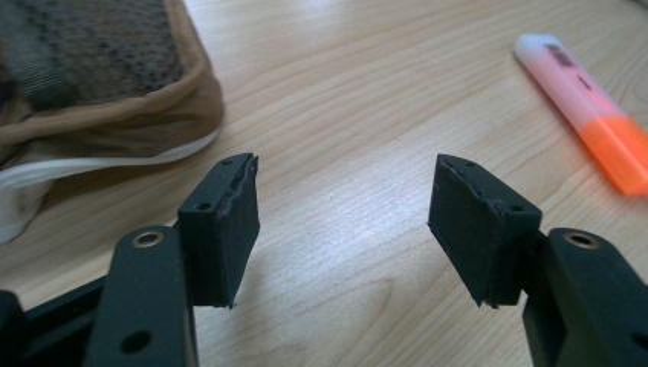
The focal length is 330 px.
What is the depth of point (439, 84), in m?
0.195
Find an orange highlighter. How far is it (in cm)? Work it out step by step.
Position in the image: (615, 139)
Edge pixels: (572, 124), (609, 97)
Apparent span = sqrt((609 - 572)**2 + (124 - 97)**2) = 46 px
True span ~ 2.4 cm
Depth = focal length * true span / apparent span = 330 * 2.4 / 46 = 17.2 cm
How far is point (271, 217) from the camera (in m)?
0.134
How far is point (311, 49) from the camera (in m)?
0.202
